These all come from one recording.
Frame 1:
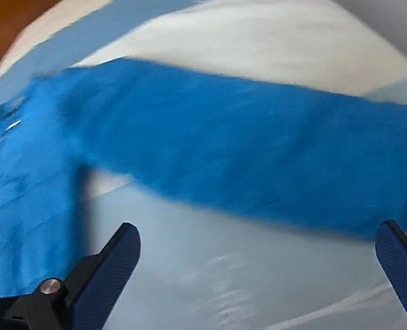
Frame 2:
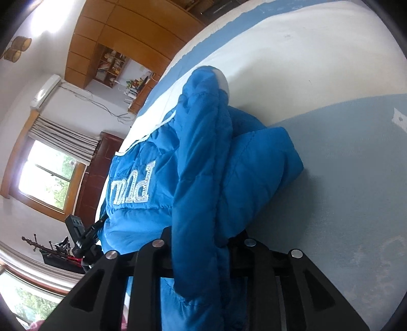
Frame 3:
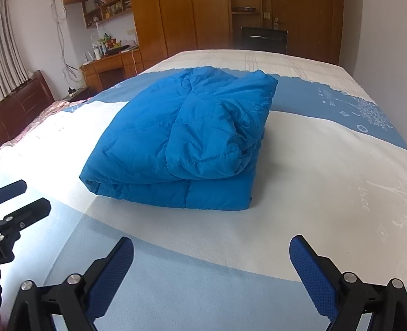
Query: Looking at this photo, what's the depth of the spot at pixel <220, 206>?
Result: approx. 231 mm
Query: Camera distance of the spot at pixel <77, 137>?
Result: approx. 430 mm
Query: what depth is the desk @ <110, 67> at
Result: approx. 2175 mm
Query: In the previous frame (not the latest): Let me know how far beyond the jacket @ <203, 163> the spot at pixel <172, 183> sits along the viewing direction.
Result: approx. 54 mm
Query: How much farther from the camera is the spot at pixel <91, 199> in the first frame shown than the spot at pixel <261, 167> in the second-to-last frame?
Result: 210 mm
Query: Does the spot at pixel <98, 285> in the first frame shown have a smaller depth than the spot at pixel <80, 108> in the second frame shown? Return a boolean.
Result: true
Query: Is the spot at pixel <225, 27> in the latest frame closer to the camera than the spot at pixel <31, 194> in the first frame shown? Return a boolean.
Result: false
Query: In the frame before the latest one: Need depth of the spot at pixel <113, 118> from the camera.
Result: approx. 2496 mm
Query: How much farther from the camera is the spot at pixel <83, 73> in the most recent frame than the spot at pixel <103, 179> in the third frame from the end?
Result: 1968 mm
